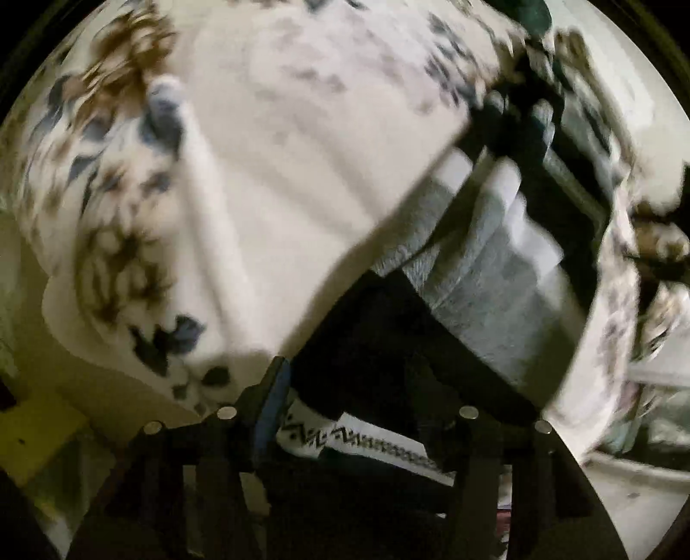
depth to the floral bedspread at (x=268, y=181): 0.101 metres
distance camera to the patterned sock at (x=345, y=439): 0.112 metres
range to the spot at pixel (x=297, y=144): 0.102 metres
3D dist the floral bedspread at (x=268, y=181) to the patterned sock at (x=345, y=439): 0.122 metres
farther of the spot at pixel (x=568, y=282) and the spot at pixel (x=321, y=116): the spot at pixel (x=568, y=282)
